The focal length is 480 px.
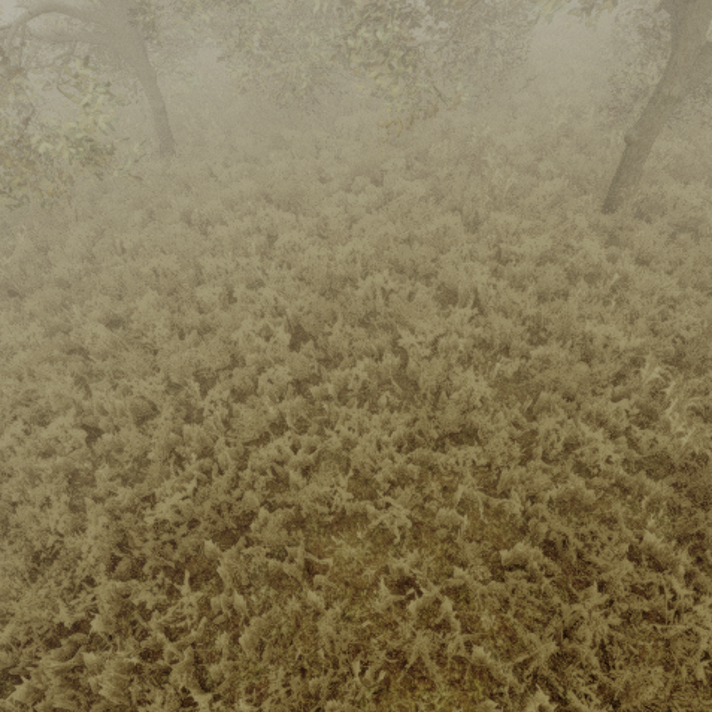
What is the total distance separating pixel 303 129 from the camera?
1154 cm

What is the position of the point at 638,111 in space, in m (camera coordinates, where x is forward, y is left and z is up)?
(9.17, -5.51, 4.82)

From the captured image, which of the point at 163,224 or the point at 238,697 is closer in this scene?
the point at 238,697

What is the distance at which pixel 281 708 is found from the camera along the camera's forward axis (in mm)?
4498

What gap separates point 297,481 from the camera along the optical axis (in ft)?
18.6

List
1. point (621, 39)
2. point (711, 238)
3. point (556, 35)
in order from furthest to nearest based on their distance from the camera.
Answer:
point (556, 35), point (621, 39), point (711, 238)

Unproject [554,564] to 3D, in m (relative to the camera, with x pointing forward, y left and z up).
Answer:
(4.92, -1.91, -1.99)

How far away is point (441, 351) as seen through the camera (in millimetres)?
6720

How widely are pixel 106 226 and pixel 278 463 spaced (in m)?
6.37

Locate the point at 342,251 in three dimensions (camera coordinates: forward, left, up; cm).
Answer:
(819, 25, 185)

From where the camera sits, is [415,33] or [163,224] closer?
[163,224]

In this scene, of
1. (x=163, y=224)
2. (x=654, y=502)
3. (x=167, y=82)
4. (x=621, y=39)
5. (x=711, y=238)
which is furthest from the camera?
(x=167, y=82)

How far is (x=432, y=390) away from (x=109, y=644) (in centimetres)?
446

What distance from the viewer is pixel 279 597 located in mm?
5124

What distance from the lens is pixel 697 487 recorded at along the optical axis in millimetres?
5361

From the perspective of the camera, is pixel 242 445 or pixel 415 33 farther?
pixel 415 33

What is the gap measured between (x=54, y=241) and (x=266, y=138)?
5353mm

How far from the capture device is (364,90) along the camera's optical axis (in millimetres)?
11929

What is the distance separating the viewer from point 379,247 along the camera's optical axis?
26.4 ft

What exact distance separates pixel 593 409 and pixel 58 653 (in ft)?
20.3

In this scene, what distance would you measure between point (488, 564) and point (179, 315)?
5.37 metres

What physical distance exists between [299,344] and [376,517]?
2.89 metres

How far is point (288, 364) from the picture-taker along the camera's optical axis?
662 centimetres
